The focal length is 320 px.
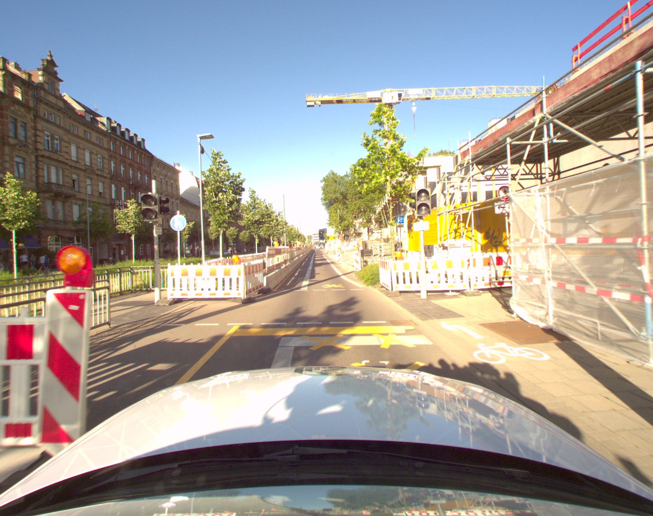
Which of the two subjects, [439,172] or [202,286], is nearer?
[202,286]

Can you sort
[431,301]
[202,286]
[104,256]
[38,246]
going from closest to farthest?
[431,301] < [202,286] < [38,246] < [104,256]

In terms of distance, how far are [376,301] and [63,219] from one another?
42433mm

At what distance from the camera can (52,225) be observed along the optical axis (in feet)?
114

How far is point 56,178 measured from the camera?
35.3 meters

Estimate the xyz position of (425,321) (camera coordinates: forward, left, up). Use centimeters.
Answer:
(655, -197, -125)

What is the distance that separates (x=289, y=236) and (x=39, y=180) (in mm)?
33725

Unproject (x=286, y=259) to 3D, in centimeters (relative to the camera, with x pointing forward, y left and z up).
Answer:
(1973, 248, -9)

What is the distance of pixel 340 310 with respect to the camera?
7.94m

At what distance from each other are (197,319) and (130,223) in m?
22.6

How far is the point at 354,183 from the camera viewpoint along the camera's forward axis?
648 inches

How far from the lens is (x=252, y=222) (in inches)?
991

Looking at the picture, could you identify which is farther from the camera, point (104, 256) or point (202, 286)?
point (104, 256)

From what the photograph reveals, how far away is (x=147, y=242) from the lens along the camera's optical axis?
4644 cm

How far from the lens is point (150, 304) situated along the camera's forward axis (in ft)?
29.0

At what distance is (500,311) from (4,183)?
4059 cm

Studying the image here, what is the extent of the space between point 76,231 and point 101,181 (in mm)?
8902

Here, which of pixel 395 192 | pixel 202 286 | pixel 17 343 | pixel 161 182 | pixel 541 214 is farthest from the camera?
pixel 161 182

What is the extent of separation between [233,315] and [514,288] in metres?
5.97

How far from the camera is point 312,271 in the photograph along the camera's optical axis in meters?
20.7

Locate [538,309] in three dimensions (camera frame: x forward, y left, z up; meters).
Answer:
(5.78, -3.71, -0.89)

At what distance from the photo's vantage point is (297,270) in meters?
22.4

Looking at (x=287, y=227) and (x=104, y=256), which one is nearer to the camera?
(x=104, y=256)
